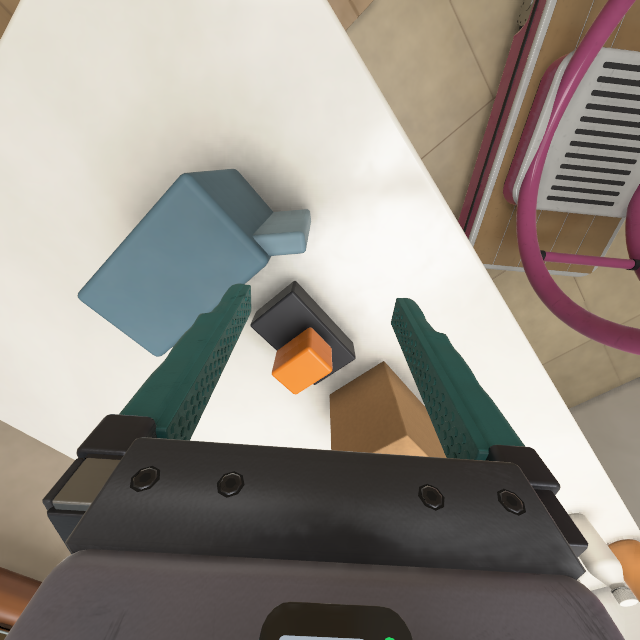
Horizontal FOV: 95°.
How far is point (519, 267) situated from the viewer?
3.488ft

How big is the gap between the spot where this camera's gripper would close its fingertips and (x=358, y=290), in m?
0.204

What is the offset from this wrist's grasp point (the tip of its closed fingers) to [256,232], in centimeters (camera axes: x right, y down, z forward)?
(-5.1, -5.8, 5.8)

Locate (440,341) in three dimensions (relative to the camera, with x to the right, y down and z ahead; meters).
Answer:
(0.051, 0.009, 0.125)

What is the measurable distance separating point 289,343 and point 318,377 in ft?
0.174

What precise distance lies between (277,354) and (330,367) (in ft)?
0.218

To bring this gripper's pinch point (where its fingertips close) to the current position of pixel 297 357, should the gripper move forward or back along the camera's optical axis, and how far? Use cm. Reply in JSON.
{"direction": "forward", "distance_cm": 12.9}

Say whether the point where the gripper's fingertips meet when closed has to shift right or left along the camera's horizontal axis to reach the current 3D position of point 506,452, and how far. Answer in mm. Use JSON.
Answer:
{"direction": "right", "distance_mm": 46}

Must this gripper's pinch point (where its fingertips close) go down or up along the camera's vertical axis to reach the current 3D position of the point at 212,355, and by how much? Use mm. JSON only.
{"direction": "down", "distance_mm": 22}

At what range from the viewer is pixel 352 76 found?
26.6 centimetres

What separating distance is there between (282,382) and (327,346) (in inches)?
2.52

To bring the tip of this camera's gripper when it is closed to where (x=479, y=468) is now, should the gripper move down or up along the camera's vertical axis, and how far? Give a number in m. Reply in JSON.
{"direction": "down", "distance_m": 0.040}

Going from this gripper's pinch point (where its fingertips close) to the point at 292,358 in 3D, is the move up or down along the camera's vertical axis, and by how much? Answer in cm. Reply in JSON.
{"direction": "down", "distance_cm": 4.8}

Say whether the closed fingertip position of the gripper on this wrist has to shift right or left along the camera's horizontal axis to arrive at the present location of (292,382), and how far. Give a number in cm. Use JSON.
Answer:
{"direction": "left", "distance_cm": 3.1}

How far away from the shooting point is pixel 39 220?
1.074ft

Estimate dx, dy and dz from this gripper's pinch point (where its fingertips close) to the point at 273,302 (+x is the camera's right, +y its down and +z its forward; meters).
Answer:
(-0.057, -0.012, 0.179)

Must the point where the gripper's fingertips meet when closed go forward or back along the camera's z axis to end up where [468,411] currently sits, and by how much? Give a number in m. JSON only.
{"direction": "back", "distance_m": 0.078}

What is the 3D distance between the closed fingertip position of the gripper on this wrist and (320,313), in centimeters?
19.1

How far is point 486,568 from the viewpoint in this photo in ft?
0.149

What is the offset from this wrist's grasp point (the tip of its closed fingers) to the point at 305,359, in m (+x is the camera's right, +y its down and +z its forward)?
(-0.016, 0.049, 0.130)
